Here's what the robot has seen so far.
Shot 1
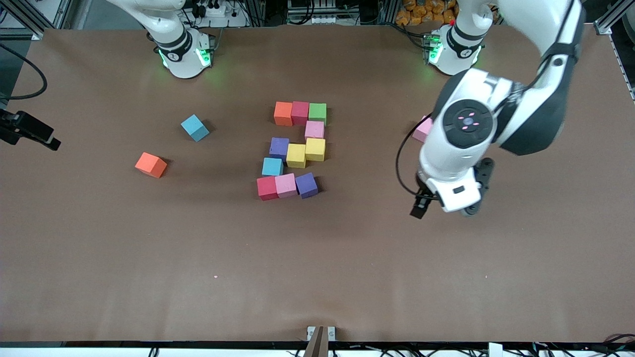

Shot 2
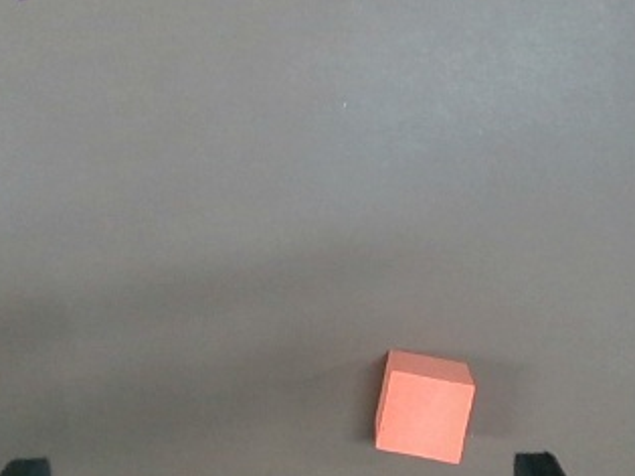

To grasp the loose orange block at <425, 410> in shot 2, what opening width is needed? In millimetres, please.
65 mm
